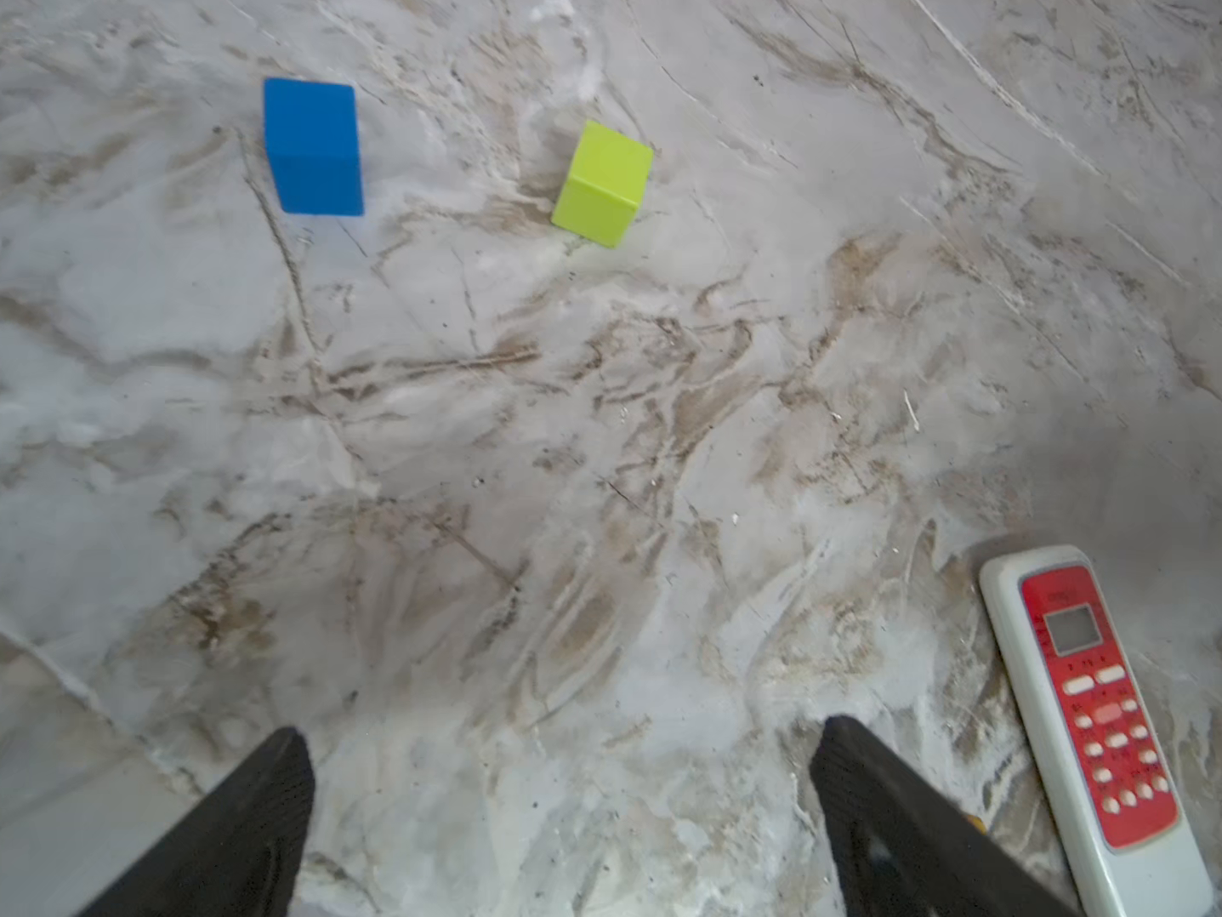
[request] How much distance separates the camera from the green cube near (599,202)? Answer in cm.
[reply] 22.8 cm.
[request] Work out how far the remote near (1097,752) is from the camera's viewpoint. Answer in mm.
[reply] 223 mm.
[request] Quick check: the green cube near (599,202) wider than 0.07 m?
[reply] No.
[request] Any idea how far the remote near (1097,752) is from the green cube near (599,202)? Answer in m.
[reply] 0.279 m.
